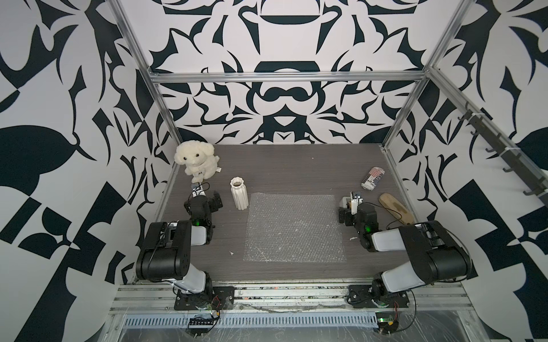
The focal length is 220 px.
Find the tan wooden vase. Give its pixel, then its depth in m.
(394, 207), 0.949 m
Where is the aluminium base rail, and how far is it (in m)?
(249, 305), 0.742 m
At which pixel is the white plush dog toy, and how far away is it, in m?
(199, 159), 0.948 m
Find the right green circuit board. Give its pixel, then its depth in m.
(388, 320), 0.713 m
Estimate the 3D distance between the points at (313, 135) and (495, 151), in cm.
74.6
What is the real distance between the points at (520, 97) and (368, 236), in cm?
57.3
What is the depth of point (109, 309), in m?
0.74
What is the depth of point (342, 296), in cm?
76.9
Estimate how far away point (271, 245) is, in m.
0.87
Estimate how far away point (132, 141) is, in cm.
85.8
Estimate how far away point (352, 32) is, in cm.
82.5
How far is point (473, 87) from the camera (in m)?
0.74
